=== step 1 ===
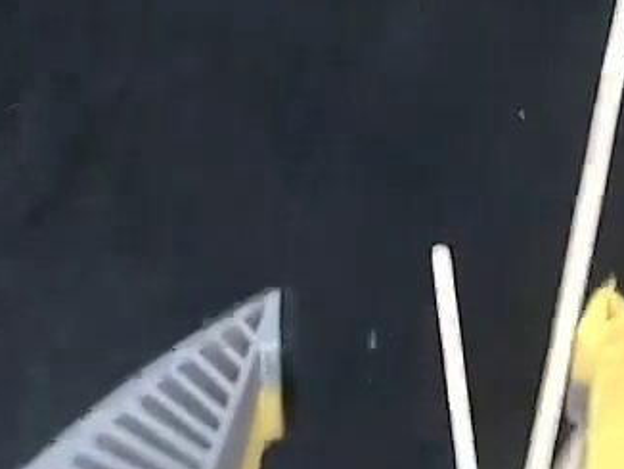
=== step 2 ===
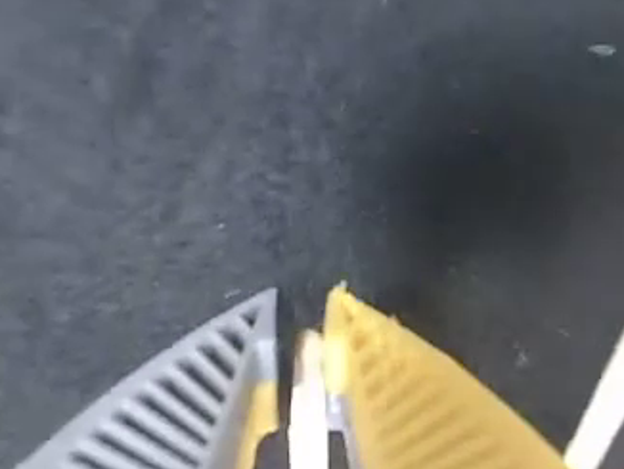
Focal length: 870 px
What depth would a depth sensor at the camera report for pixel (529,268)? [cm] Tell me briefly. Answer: I'd estimate 15 cm.
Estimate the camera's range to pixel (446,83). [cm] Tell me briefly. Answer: Somewhere near 13 cm.
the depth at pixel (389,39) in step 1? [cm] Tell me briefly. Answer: It's 26 cm away.
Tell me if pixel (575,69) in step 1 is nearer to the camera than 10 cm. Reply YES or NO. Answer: NO
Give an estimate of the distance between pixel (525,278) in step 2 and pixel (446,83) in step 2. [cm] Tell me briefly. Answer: Best guess: 4 cm.
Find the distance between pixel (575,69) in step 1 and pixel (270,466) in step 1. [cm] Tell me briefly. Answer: Roughly 15 cm.
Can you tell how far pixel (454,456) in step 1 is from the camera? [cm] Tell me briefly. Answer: Depth: 25 cm.
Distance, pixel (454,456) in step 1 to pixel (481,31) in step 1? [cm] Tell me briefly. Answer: Straight line: 13 cm.
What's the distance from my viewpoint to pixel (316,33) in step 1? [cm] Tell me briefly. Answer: Depth: 25 cm.
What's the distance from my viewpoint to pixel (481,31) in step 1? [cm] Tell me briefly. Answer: Estimated at 26 cm.
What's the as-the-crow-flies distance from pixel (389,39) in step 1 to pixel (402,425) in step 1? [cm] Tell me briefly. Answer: Around 11 cm.
